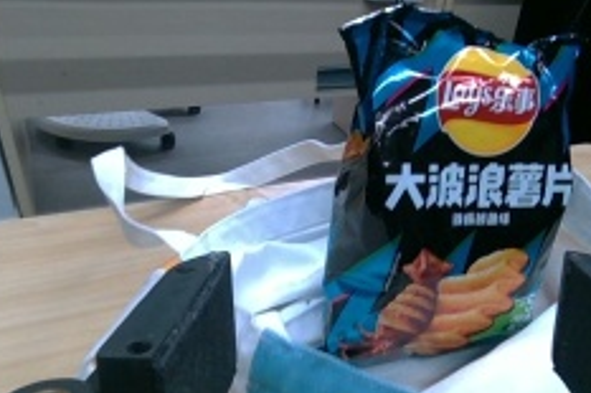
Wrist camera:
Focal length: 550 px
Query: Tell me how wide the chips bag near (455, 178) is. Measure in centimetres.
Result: 12.5
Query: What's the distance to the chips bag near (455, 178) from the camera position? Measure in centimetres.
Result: 28.4
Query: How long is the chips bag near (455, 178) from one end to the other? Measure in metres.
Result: 0.182
